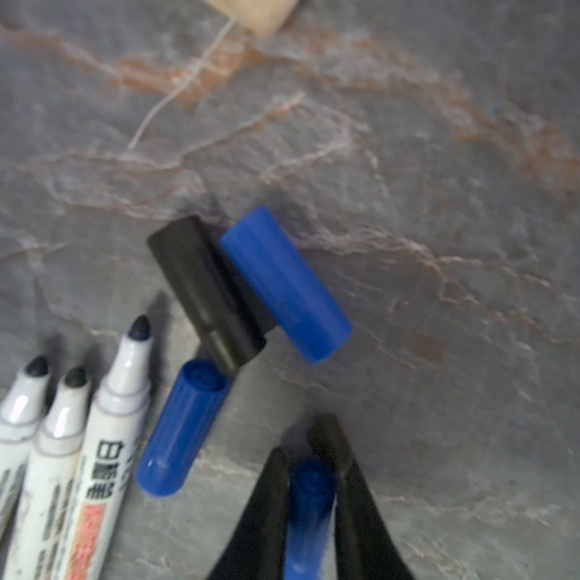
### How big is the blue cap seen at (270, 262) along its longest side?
34 millimeters

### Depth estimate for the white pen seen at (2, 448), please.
89 millimeters

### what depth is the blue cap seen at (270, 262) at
71 millimeters

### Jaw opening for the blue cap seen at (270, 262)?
12 millimeters

